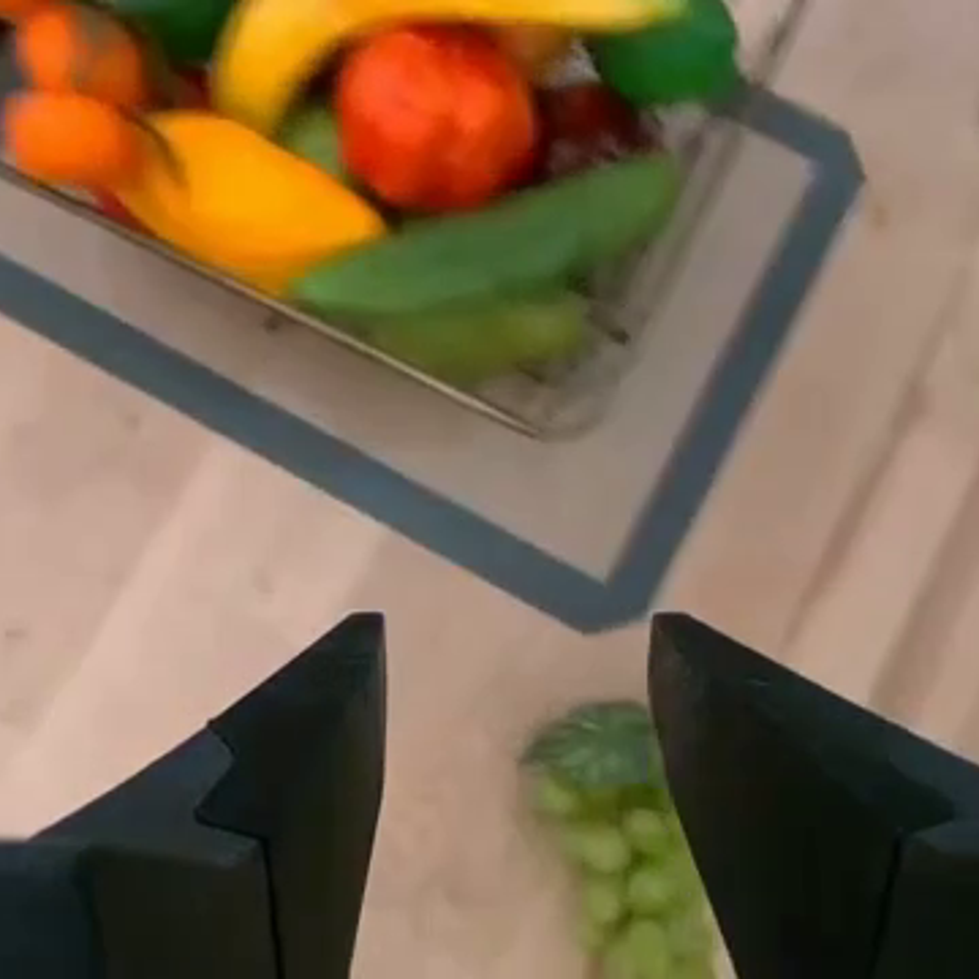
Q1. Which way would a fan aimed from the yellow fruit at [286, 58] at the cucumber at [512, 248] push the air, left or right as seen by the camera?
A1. right

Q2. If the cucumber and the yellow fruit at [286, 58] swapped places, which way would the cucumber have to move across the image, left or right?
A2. left

